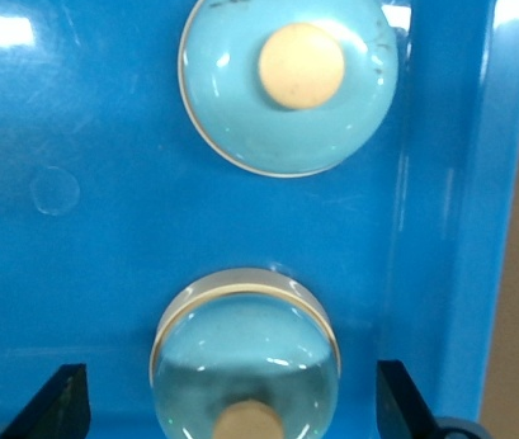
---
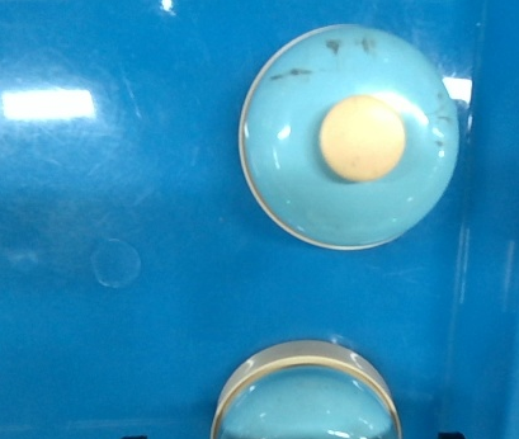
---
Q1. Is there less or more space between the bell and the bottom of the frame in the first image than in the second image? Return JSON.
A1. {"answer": "more"}

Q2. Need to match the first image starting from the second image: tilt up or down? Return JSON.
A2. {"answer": "down"}

